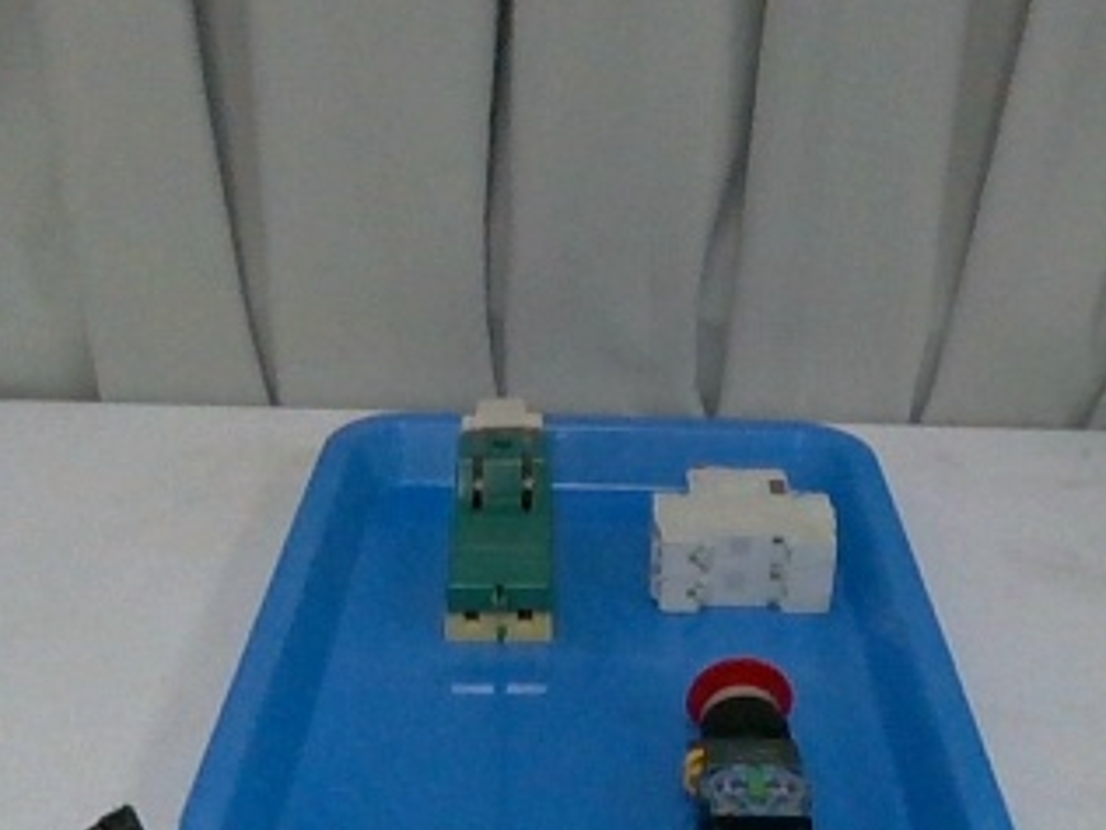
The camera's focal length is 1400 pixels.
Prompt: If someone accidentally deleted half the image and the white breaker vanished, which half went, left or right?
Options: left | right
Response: right

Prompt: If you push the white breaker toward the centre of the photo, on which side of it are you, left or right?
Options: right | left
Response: right

